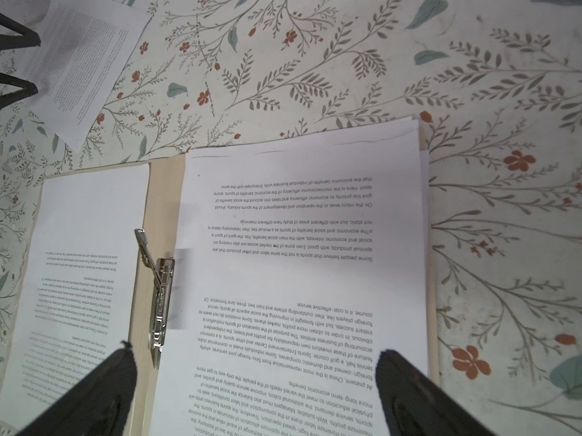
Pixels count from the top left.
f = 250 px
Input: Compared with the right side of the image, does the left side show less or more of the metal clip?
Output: more
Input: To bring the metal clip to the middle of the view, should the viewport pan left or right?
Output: left
